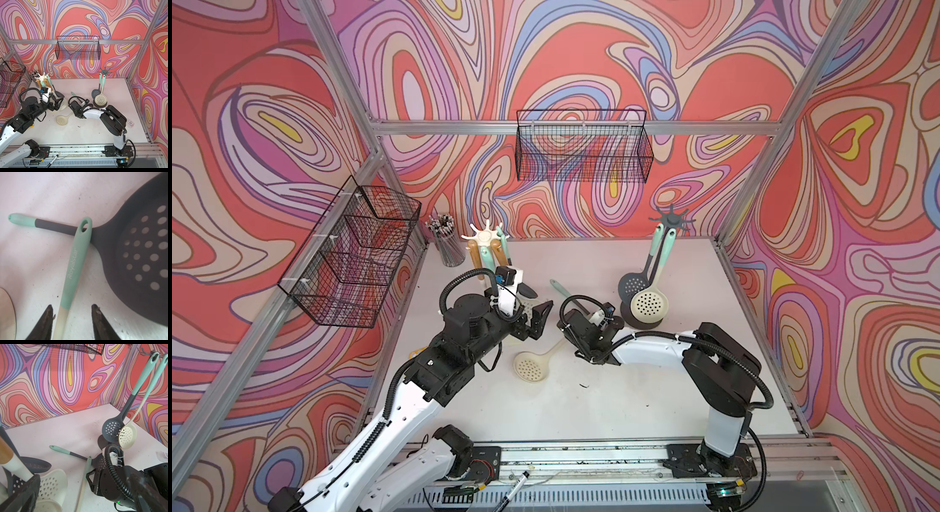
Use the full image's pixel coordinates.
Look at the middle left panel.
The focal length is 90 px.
Prompt: how far ahead along the gripper direction is the handle sleeve near (76,262)
(Unit: inches)
Response: Approx. 1.5 in

Prompt: In the gripper's camera frame: up or down to point at the handle sleeve near (76,262)?
Response: Up

